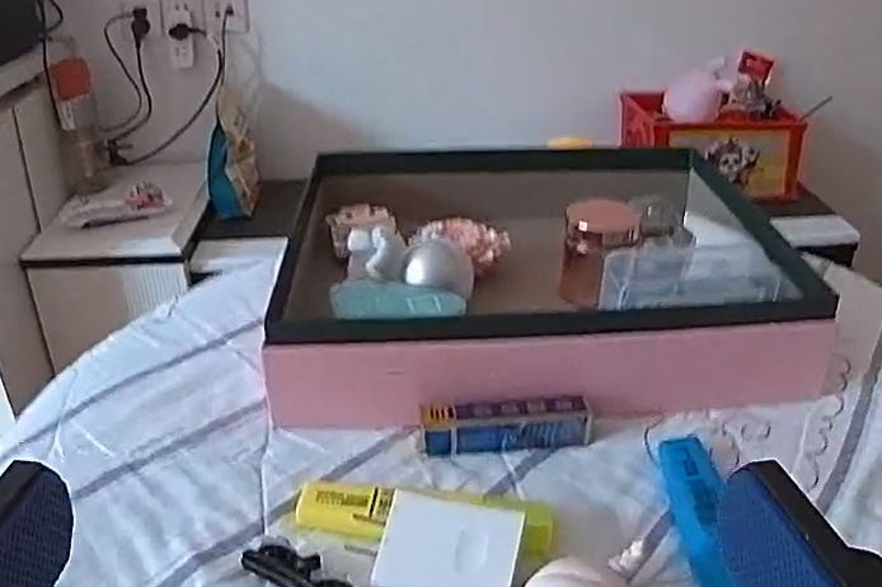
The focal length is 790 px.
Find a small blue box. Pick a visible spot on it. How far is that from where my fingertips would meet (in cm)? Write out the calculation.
Where the fingertips would meet: pixel (387, 445), depth ≈ 13.1 cm
Small blue box: pixel (507, 425), depth ≈ 34.5 cm
Forward = object depth - fingertip depth = 34.5 - 13.1 = 21.4 cm
Right of the fingertips ≈ 5.4 cm
Down from the fingertips ≈ 4.8 cm
Distance = √(forward² + right² + down²) = √(21.4² + 5.4² + 4.8²) = 22.6 cm
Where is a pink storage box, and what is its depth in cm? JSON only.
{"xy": [547, 377], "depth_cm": 35.5}
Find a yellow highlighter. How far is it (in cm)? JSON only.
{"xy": [356, 505], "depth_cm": 30.5}
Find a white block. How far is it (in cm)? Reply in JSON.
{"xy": [450, 552], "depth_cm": 26.4}
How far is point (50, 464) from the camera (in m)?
0.340
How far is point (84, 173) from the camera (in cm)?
144.1
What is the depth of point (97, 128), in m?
1.471
